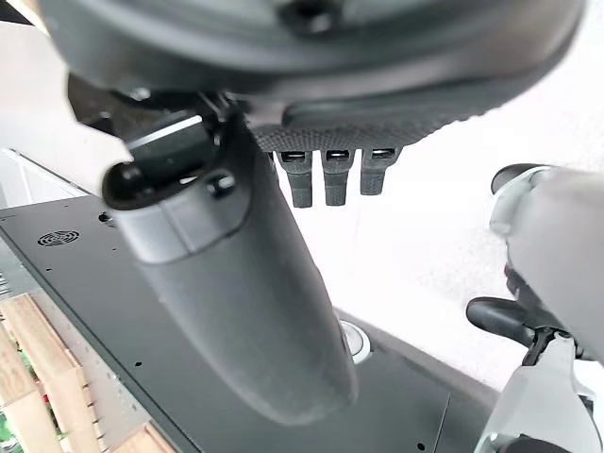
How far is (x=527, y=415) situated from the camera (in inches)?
11.43

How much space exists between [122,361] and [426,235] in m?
0.621

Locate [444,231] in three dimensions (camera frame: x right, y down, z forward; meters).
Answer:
(0.263, -0.008, 0.519)

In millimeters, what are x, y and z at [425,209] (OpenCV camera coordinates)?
(231, -48, 528)

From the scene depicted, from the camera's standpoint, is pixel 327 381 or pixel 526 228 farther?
pixel 526 228

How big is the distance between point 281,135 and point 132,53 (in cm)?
3.9

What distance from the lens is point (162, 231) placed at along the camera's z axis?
0.052 m

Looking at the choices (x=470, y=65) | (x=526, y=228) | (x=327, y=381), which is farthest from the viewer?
(x=526, y=228)

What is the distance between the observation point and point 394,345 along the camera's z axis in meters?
0.637

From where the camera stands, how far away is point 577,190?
17.1 cm

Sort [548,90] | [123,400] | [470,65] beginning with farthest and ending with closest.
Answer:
[123,400]
[548,90]
[470,65]

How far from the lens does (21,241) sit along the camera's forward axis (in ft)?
2.930

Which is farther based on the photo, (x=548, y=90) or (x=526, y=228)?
(x=548, y=90)

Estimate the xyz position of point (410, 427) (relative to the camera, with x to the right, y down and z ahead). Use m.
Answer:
(0.187, 0.325, 0.486)

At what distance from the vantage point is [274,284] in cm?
6.3

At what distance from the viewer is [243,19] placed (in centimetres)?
4.0

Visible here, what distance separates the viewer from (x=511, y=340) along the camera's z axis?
1.664 ft

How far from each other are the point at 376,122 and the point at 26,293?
3.705 ft

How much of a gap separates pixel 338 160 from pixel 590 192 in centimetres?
14.5

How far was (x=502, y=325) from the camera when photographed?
496 mm

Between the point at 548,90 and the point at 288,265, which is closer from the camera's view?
the point at 288,265

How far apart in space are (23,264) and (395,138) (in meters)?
1.064
